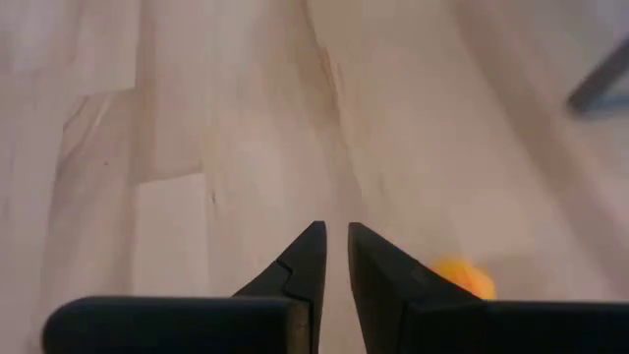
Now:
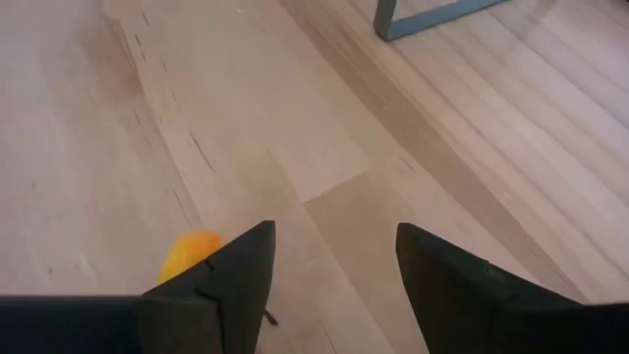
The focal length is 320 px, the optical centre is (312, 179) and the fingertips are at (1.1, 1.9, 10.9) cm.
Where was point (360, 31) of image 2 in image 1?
[552, 105]
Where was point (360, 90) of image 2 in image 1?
[541, 167]
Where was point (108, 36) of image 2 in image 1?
[314, 55]
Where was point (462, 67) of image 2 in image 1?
out of view
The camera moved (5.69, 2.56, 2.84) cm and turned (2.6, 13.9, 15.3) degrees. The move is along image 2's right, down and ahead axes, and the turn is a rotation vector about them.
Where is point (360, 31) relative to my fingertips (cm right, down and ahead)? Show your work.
In image 1: (552, 105)
Lens distortion: small
Without the rotation = (552, 105) rotated by (-2.6, -13.9, -15.3) degrees = (425, 85)
Parallax in x = 425 - 360 = 65 px
Pixels from centre = 425 - 312 = 113 px
Depth = (focal length * move right - pixels from centre * move ahead) / parallax = (320 * 5.69 - 113 * 2.84) / 65 = (1820.8 - 320.92) / 65 = 1499.88 / 65 = 23.1 cm
Right of the camera = (x - centre x) * depth / focal length = (360 - 312) * 23.1 / 320 = 3.5 cm
Down from the camera = (y - centre y) * depth / focal length = (31 - 179) * 23.1 / 320 = -10.7 cm
Offset = (right, down, depth) - fingertips = (3.5, -10.7, 23.1) - (1.1, 1.9, 10.9) = (2.4, -12.6, 12.2) cm
Would the fingertips close on that exact spot? no
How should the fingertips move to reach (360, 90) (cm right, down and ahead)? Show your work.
In image 1: (541, 167)
Lens distortion: small
Without the rotation = (541, 167) rotated by (-2.6, -13.9, -15.3) degrees = (432, 139)
Parallax in x = 432 - 360 = 72 px
Pixels from centre = 432 - 312 = 120 px
Depth = (focal length * move right - pixels from centre * move ahead) / parallax = (320 * 5.69 - 120 * 2.84) / 72 = (1820.8 - 340.8) / 72 = 1480 / 72 = 20.6 cm
Right of the camera = (x - centre x) * depth / focal length = (360 - 312) * 20.6 / 320 = 3.1 cm
Down from the camera = (y - centre y) * depth / focal length = (90 - 179) * 20.6 / 320 = -5.7 cm
Offset = (right, down, depth) - fingertips = (3.1, -5.7, 20.6) - (1.1, 1.9, 10.9) = (2.0, -7.6, 9.7) cm
Would the fingertips close on that exact spot? no
